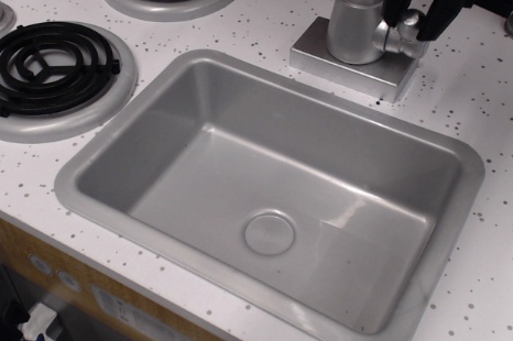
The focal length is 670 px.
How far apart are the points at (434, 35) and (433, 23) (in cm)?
1.0
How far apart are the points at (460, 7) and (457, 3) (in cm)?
0.3
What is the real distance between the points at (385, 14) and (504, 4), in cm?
7.4
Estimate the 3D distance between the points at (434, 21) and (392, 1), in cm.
2.9
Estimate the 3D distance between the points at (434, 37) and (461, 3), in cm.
3.5
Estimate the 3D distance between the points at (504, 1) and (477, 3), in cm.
1.6
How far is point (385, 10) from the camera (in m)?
0.435
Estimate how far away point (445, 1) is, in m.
0.406
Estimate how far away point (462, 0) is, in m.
0.399
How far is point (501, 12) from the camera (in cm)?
40.4
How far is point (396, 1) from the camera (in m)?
0.423
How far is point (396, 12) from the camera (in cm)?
43.0
